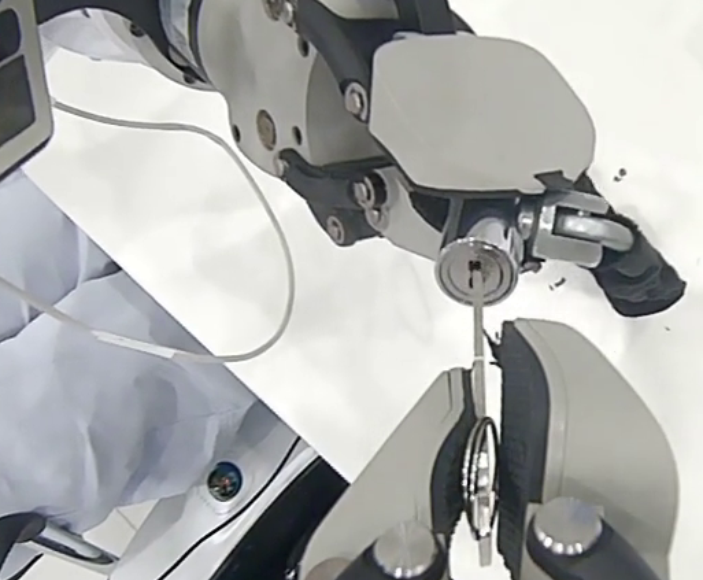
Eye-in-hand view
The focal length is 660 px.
1. Estimate the camera's range to the spot at (x=659, y=486). No need to be exact.
Close to 89 mm.
2. Estimate the camera's range to the spot at (x=139, y=47). No need to be exact.
Close to 265 mm.
3. Estimate the camera's range to the spot at (x=233, y=418). No need to be exact.
Close to 741 mm.
